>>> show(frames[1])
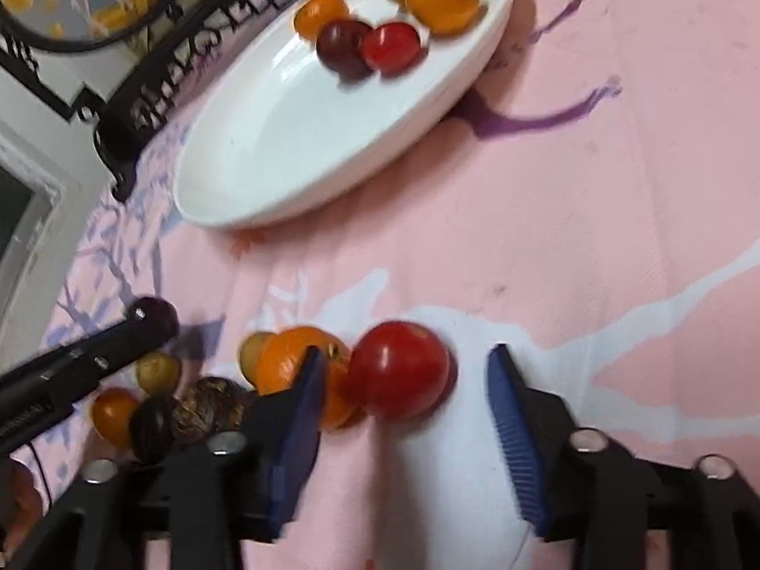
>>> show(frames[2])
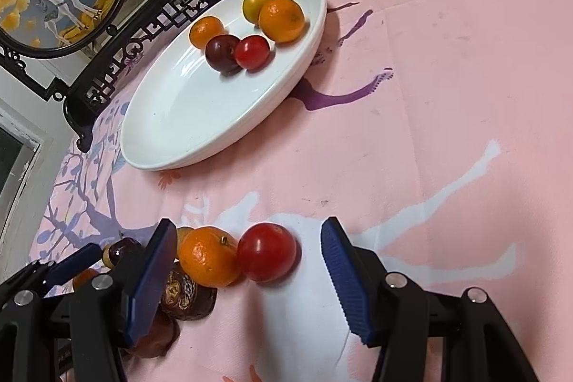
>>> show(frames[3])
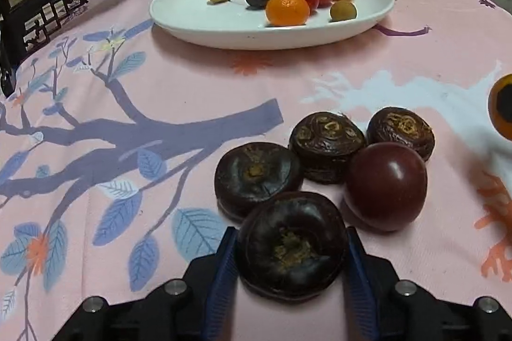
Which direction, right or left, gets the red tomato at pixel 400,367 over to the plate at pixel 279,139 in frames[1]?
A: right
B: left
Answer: B
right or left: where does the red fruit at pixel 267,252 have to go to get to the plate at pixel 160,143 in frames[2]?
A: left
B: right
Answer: A
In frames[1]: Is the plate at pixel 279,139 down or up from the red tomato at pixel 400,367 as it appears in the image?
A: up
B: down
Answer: A
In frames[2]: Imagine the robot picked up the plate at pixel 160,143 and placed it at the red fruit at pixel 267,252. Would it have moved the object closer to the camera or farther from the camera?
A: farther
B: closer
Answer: B
